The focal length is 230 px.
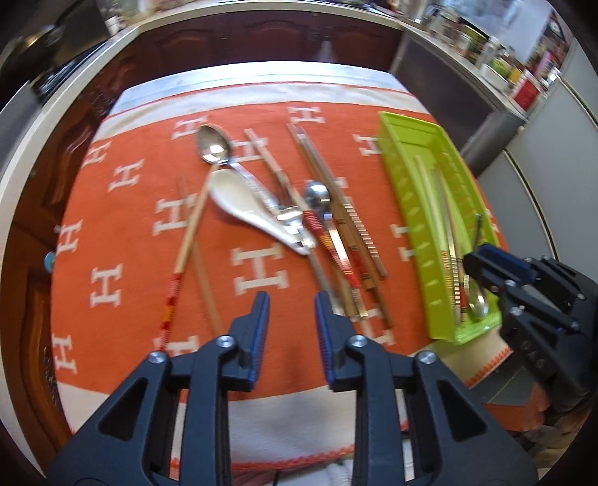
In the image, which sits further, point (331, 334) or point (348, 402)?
point (348, 402)

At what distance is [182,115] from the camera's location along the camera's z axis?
0.299 metres

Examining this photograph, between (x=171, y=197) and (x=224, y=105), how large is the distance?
18.4 centimetres

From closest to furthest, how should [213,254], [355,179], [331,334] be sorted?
1. [331,334]
2. [213,254]
3. [355,179]

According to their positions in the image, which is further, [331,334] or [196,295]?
[196,295]

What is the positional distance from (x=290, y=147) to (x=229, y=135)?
0.284ft

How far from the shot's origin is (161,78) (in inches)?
14.48

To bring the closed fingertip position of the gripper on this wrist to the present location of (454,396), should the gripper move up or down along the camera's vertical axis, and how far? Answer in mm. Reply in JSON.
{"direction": "down", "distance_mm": 18}

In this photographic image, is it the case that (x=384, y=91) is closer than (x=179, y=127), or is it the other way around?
(x=179, y=127)

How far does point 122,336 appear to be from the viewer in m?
0.166

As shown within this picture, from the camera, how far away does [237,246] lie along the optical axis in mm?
221

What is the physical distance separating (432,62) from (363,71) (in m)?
0.472

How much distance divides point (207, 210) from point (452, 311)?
26.3 centimetres

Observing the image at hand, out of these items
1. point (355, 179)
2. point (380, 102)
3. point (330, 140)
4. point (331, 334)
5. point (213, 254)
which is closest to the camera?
point (331, 334)

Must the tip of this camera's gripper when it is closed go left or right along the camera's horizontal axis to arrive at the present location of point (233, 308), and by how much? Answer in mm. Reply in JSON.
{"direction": "left", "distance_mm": 54}

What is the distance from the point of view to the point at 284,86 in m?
0.351

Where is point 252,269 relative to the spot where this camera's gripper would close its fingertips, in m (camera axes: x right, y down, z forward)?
(-0.038, -0.002, 0.082)

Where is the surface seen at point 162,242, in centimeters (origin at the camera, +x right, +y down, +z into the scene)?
(-13.7, 0.8, 21.3)

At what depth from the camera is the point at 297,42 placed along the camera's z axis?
0.701 meters

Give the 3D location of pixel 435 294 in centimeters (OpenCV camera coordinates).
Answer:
(14.1, 5.9, 19.1)

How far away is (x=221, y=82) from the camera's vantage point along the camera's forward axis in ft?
1.154

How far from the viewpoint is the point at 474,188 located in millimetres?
236

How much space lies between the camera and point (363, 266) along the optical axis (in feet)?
0.715

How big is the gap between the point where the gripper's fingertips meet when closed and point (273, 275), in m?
0.084

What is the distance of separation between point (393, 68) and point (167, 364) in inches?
48.26

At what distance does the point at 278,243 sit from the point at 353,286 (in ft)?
0.274

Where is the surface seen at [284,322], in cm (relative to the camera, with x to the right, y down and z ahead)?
(-0.7, 7.8, 19.5)
